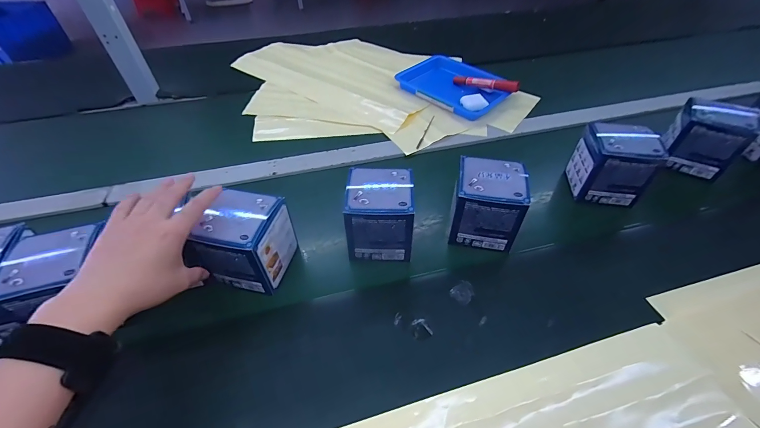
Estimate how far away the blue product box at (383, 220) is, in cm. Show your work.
Edge pixels: (378, 168), (378, 261)
Real size ≈ 11.8 cm
Size in pixels = 261 − 168 = 93 px
Focal length ≈ 330 px
Depth = focal length × real size ÷ size in pixels = 330 × 11.8 ÷ 93 = 41.9 cm
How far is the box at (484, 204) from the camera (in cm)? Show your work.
Edge pixels: (497, 159), (485, 249)
Real size ≈ 11.8 cm
Size in pixels = √((497 − 485)² + (249 − 159)²) = 91 px
Depth = focal length × real size ÷ size in pixels = 330 × 11.8 ÷ 91 = 42.8 cm
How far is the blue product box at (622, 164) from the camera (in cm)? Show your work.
Edge pixels: (568, 162), (665, 162)
Real size ≈ 14.2 cm
Size in pixels = 665 − 568 = 97 px
Depth = focal length × real size ÷ size in pixels = 330 × 14.2 ÷ 97 = 48.3 cm
